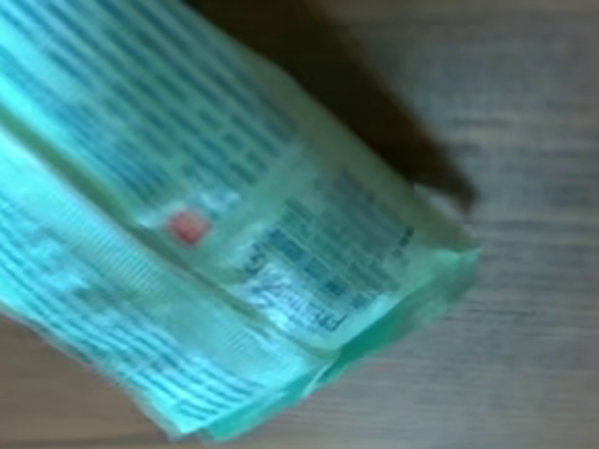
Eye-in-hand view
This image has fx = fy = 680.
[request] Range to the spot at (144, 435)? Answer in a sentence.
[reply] Looking through the camera, the spot at (144, 435) is about 0.184 meters away.
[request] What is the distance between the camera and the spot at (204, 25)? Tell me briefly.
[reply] The spot at (204, 25) sits 0.087 meters from the camera.
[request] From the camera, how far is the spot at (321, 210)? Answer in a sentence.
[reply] From the viewpoint of this photo, the spot at (321, 210) is 0.094 meters away.
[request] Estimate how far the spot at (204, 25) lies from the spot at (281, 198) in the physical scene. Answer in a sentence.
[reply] Taking depth into account, the spot at (281, 198) and the spot at (204, 25) are 0.024 meters apart.
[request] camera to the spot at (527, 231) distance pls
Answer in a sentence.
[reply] In this image, the depth of the spot at (527, 231) is roughly 0.123 meters.
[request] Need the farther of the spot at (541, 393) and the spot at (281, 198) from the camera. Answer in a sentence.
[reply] Looking at the spot at (541, 393) and the spot at (281, 198), the one further back is the spot at (541, 393).
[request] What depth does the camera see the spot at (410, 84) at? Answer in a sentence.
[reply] Measured from the camera, the spot at (410, 84) is 0.108 meters away.
